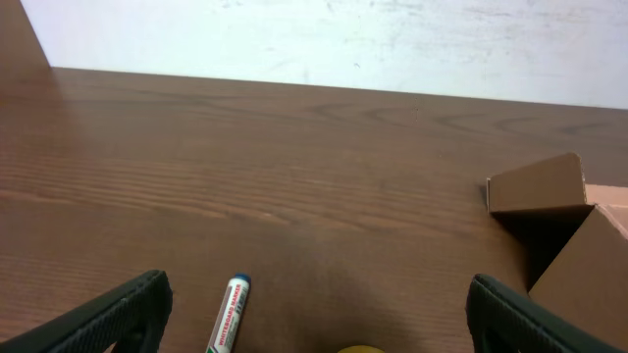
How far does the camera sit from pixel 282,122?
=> 0.477 meters
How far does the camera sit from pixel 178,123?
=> 0.463 meters
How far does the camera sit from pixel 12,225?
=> 0.298 meters
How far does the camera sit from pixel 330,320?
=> 0.239 meters
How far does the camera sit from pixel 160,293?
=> 0.093 meters
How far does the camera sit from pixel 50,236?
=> 0.288 meters
